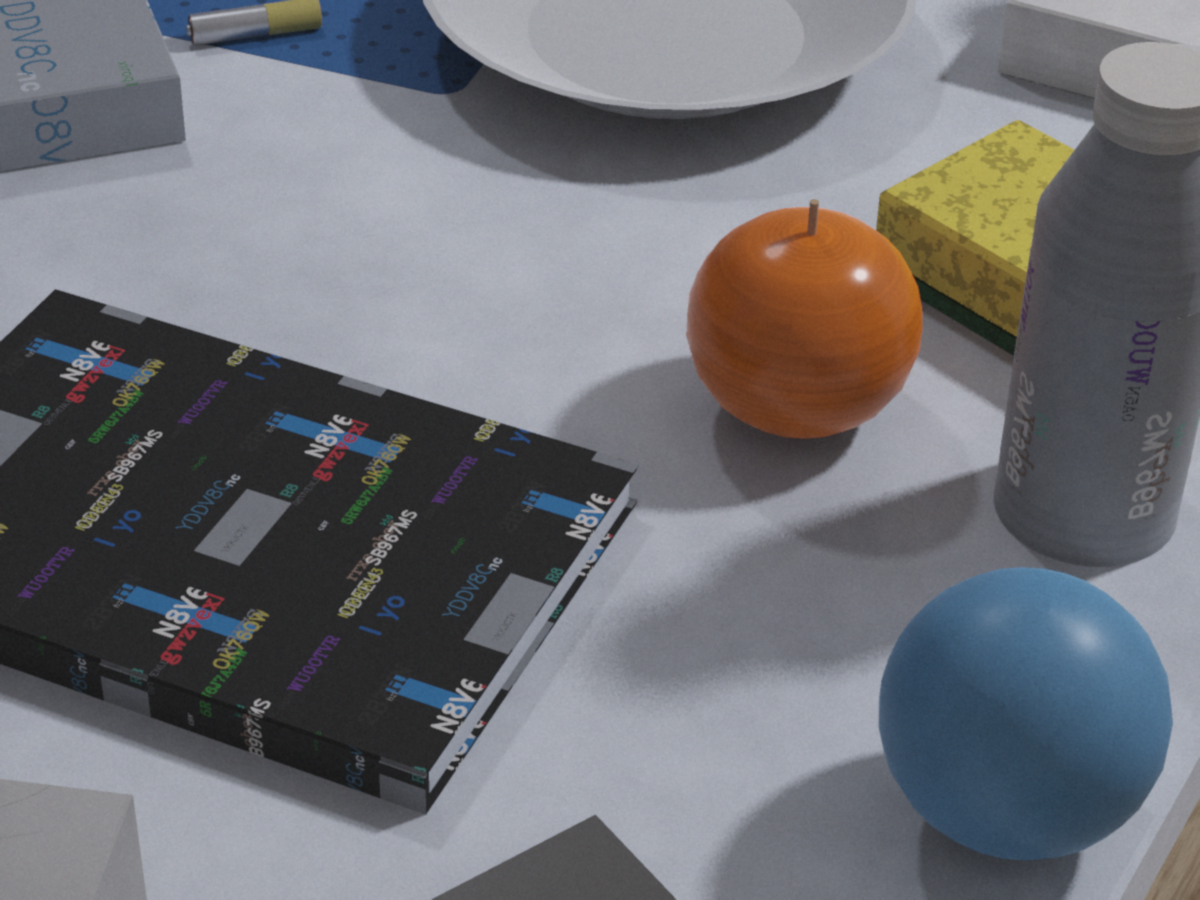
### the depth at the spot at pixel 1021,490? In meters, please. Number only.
0.695

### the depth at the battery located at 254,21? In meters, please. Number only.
0.888

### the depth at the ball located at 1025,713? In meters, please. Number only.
0.574

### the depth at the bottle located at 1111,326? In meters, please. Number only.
0.648

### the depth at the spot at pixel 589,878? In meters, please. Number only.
0.604

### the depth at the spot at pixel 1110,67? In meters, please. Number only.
0.631

